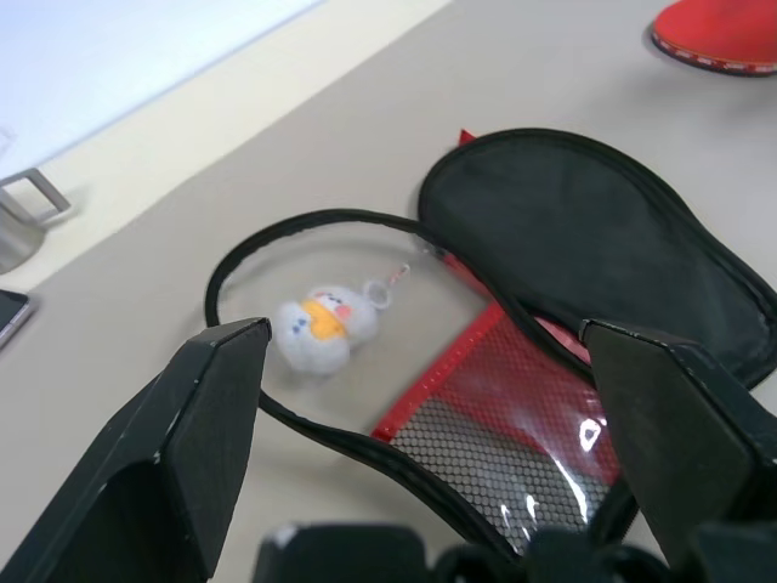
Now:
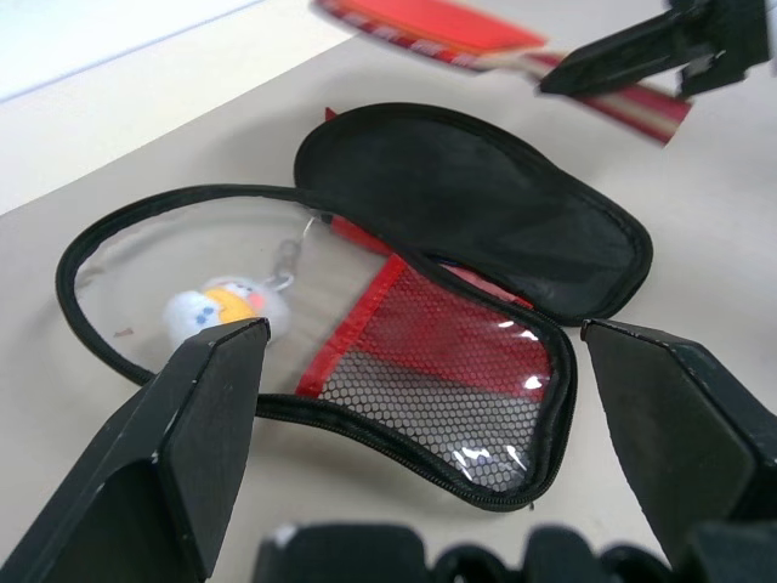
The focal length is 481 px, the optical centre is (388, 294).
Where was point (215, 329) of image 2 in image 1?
on the gripper
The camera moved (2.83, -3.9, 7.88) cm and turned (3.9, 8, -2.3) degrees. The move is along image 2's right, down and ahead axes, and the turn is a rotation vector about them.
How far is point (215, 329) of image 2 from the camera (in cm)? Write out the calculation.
Match in image 1: it moves with the camera, so can't triangulate
Estimated depth ~ 9.0 cm
